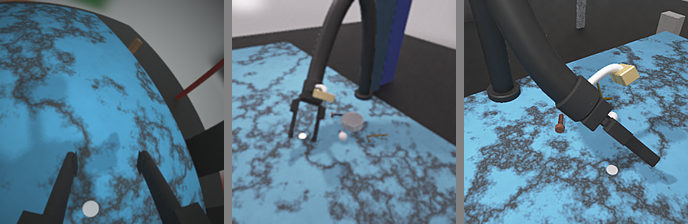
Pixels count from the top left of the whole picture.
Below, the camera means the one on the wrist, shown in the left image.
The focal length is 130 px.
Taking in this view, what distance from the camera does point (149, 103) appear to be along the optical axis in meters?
0.33

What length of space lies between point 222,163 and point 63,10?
184.1 centimetres

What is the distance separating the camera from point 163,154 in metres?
0.26

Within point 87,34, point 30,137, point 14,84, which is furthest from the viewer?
point 87,34

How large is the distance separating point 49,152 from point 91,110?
0.10 metres

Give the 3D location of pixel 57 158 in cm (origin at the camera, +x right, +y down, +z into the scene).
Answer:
(-6.8, 5.8, 14.4)

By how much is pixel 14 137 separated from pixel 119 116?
0.18m

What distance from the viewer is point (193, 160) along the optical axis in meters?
1.29

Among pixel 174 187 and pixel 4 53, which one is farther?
pixel 174 187

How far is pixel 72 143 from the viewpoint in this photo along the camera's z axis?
166mm

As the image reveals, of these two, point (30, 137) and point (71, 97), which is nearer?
point (30, 137)

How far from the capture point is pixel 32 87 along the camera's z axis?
174mm

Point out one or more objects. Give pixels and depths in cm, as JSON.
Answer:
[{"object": "coin", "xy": [90, 208], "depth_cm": 12.9}]

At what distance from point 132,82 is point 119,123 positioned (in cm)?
14.6

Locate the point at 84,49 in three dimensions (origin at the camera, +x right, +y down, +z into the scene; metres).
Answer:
(-0.067, -0.163, 0.303)

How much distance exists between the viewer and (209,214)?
4.156 ft

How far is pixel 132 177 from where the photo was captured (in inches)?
7.45

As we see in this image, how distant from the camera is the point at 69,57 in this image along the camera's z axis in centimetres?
25.6
